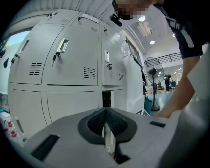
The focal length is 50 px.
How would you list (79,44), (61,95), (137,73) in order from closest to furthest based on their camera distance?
(61,95) → (79,44) → (137,73)

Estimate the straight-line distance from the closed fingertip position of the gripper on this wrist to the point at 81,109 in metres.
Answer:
0.184

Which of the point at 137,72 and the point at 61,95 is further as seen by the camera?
the point at 137,72

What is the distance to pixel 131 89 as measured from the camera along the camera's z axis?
1.519 feet

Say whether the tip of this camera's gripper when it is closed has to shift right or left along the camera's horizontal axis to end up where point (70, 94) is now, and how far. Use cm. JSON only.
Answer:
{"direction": "left", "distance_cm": 16.7}

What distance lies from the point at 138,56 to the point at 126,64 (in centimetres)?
531.6

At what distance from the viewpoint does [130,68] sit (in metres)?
0.474

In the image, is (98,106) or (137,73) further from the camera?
(137,73)

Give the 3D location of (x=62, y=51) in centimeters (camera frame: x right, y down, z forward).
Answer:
(-21.7, -16.1, 18.2)

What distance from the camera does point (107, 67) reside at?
0.333 meters

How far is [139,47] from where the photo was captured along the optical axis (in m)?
3.724

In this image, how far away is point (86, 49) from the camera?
26.1cm

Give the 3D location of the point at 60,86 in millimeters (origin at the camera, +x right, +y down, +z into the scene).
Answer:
(-195, 15, 176)

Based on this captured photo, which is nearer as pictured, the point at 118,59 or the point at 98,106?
the point at 98,106

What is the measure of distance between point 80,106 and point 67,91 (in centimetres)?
9.4

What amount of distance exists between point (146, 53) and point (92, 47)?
22.843 ft

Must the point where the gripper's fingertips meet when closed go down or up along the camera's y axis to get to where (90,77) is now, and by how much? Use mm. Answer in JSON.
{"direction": "up", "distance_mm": 83}

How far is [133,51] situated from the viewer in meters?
3.459

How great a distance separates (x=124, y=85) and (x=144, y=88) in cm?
132.7

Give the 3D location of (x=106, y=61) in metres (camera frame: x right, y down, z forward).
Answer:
(0.011, -0.153, 0.329)

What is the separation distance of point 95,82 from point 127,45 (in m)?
1.136

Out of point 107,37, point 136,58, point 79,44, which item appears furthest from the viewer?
point 136,58

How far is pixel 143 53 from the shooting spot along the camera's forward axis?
14.689 feet

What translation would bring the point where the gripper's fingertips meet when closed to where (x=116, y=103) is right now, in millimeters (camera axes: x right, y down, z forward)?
(81, 102, 259)

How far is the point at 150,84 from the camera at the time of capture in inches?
140.09

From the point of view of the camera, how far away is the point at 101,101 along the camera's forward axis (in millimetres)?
291

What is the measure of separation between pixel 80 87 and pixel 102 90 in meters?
0.129
